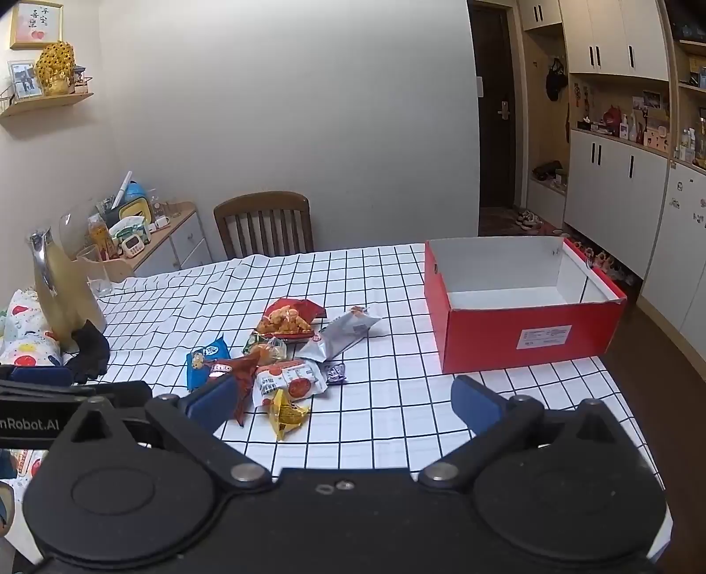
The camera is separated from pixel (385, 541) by four centimetres.
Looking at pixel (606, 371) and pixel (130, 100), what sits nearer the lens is pixel (606, 371).
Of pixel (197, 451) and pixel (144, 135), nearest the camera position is pixel (197, 451).
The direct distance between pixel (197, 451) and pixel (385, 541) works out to four centimetres.
